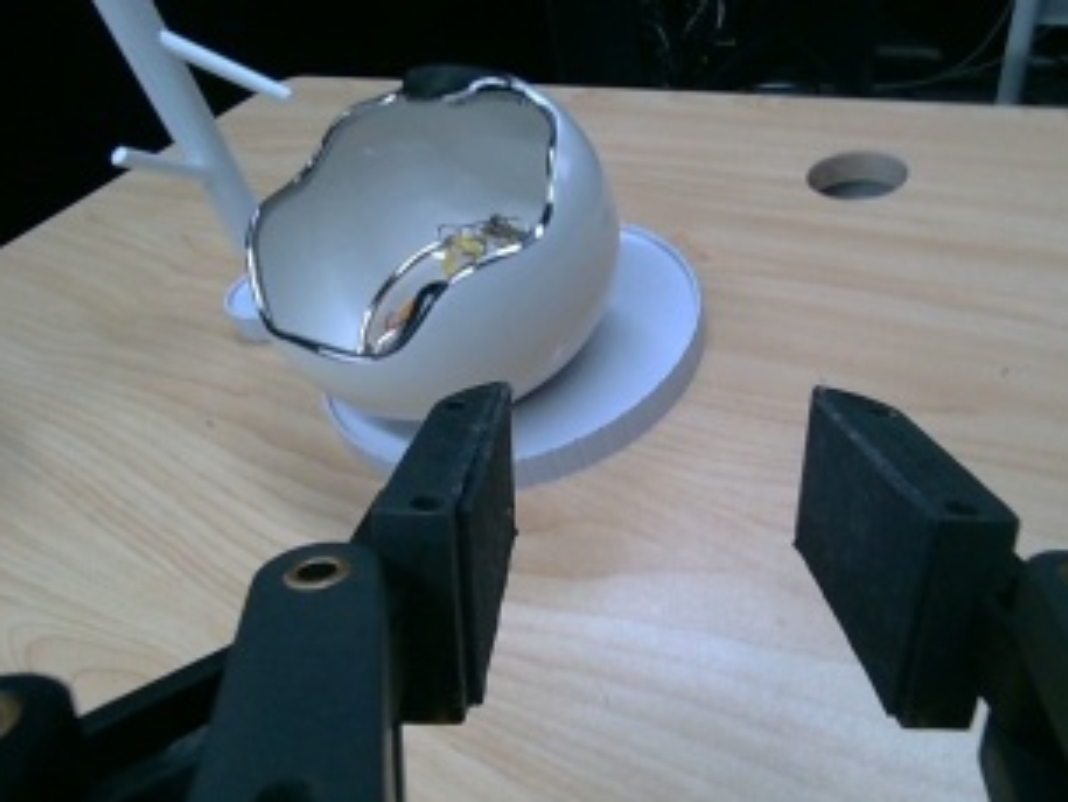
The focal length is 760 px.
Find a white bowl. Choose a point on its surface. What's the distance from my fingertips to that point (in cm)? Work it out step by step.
Where the fingertips would meet: at (657, 478), depth ≈ 11.2 cm
White bowl: at (435, 236), depth ≈ 32.6 cm
Ahead = object depth − fingertip depth = 32.6 − 11.2 = 21.4 cm
Right of the fingertips ≈ -7.8 cm
Down from the fingertips ≈ -8.8 cm
Distance = √(ahead² + right² + down²) = √(21.4² + (-7.8)² + (-8.8)²) = 24.4 cm
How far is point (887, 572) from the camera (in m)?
0.082
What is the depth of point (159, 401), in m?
0.370
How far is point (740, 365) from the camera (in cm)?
30.7
